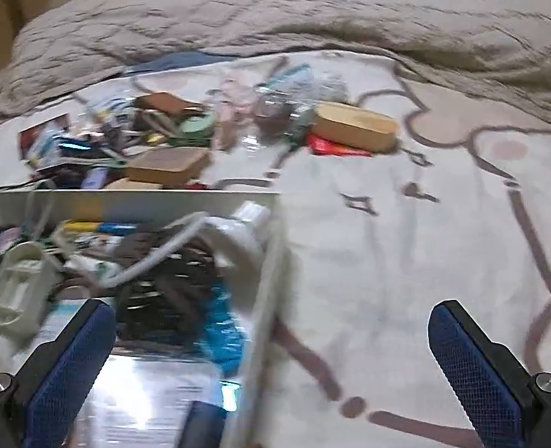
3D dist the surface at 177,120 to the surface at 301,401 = 0.344 m.
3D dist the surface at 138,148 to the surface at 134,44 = 0.376 m.
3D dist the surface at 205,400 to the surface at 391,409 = 0.097 m.
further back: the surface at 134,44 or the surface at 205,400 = The surface at 134,44.
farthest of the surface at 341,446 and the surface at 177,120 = The surface at 177,120.
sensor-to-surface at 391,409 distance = 0.175 m.
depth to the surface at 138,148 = 0.427 m.
